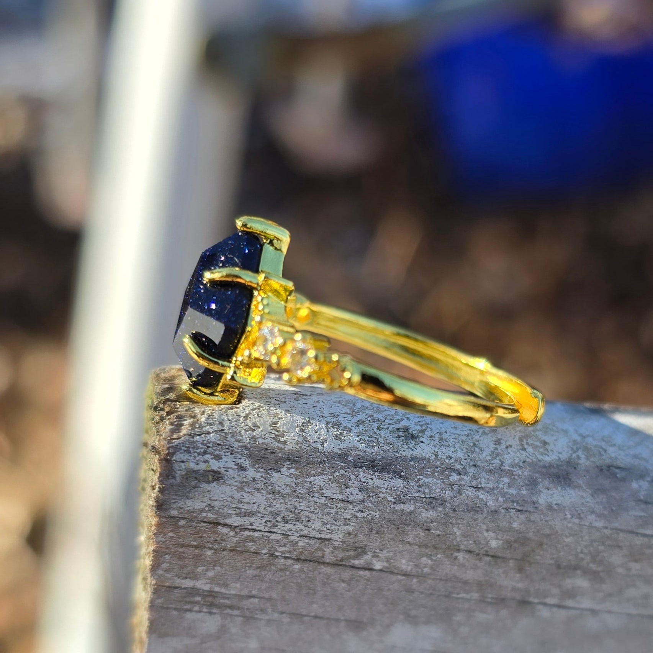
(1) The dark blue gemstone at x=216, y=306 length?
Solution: 1.1cm
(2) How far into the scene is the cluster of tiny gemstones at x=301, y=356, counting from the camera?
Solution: 6.7cm
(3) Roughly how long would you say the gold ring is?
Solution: 2.6cm
